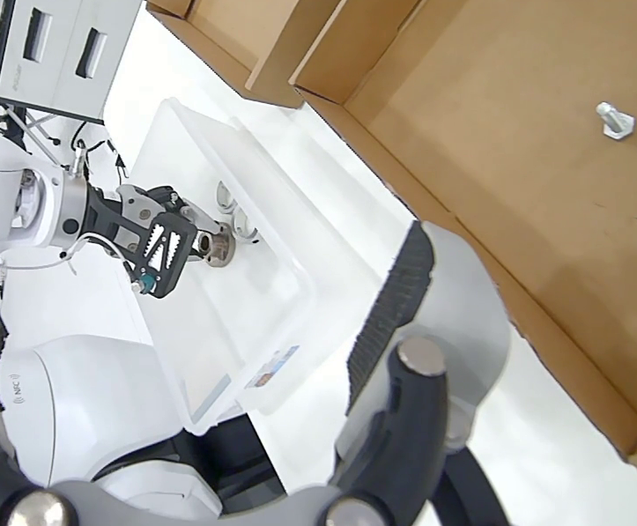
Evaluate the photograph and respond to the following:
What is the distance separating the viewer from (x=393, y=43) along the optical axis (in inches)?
14.31

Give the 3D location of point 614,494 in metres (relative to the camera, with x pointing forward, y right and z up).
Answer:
(0.271, 0.163, -0.128)

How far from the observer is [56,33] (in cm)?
80.0

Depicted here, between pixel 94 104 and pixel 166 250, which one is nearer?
pixel 166 250

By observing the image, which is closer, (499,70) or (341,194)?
(499,70)

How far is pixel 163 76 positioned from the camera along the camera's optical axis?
0.614m

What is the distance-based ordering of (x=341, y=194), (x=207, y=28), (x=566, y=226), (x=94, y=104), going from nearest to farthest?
(x=566, y=226) → (x=341, y=194) → (x=207, y=28) → (x=94, y=104)

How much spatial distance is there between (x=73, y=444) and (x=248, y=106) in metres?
0.438

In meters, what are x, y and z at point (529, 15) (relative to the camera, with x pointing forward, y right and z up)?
(0.303, 0.139, 0.164)

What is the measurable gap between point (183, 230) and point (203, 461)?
375 millimetres

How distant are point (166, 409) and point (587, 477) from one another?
1.421 ft

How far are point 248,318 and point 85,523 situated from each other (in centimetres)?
42.1

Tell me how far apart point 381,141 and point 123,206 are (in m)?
0.238

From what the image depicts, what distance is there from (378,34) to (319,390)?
314 millimetres

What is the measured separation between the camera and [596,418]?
8.85 inches

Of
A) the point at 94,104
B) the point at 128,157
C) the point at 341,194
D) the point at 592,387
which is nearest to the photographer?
the point at 592,387

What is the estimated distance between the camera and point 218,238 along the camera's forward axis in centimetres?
47.8

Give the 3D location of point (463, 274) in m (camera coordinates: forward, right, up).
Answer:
(0.091, 0.027, -0.002)

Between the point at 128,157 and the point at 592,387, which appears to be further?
the point at 128,157

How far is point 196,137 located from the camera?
1.256ft

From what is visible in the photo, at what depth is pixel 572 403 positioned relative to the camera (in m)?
0.288

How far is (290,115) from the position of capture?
443 mm

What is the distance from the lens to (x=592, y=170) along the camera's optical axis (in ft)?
0.922
